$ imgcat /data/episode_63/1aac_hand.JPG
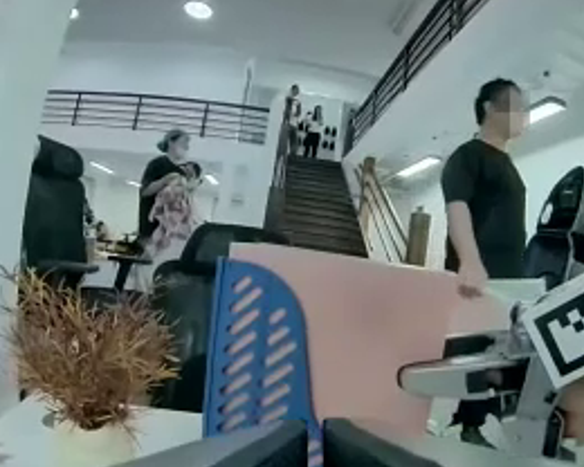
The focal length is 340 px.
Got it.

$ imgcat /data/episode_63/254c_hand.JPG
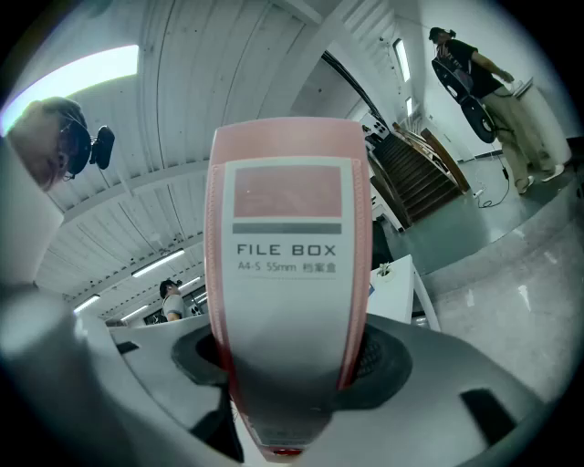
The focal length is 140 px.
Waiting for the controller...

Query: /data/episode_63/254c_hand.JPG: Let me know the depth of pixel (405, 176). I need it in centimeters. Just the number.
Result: 274
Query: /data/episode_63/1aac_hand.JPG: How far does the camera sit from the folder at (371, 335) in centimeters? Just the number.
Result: 30
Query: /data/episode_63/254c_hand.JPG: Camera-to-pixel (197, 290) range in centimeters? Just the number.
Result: 505
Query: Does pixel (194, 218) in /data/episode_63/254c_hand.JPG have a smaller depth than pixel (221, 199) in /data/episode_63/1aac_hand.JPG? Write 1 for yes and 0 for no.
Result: 1
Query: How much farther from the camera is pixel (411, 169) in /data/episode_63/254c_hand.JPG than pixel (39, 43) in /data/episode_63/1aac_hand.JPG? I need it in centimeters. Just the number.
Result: 160
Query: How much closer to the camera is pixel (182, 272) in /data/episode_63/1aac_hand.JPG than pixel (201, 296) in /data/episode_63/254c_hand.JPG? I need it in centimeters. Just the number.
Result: 400
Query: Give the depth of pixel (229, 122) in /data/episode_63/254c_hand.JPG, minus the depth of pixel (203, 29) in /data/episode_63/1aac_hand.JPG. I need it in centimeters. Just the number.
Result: -490
